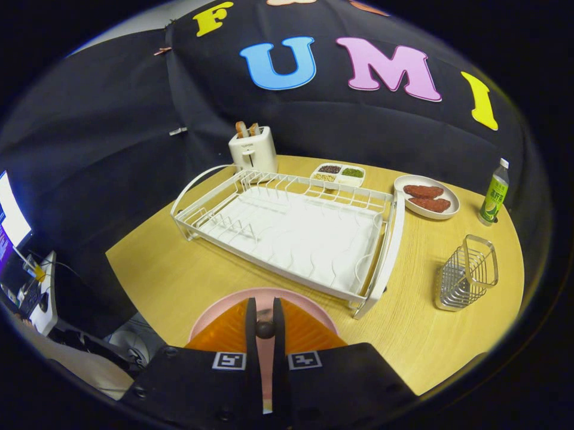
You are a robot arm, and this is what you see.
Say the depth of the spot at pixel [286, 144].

0.800 m

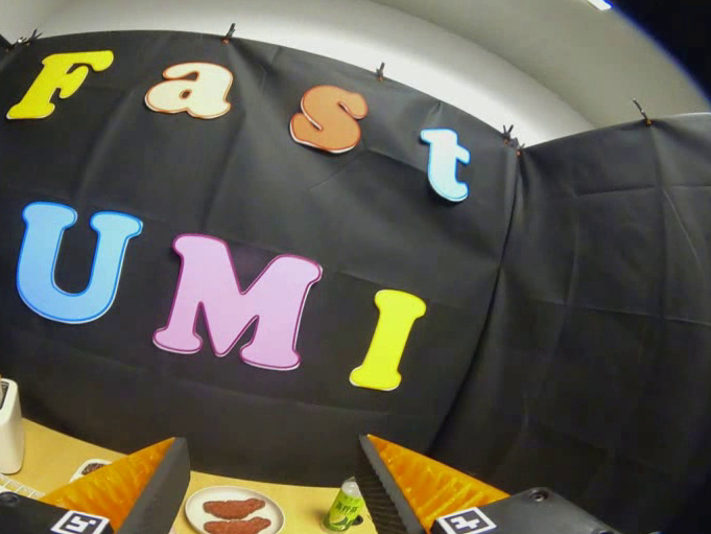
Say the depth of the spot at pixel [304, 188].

0.812 m

